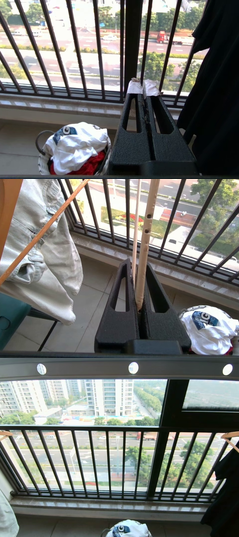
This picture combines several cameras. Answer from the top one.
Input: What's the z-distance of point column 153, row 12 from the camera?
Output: It's about 782 mm away.
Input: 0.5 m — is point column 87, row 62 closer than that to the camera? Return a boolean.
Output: false
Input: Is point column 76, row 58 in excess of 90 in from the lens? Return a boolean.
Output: false
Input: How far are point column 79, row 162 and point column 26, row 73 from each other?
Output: About 725 mm, straight-line.
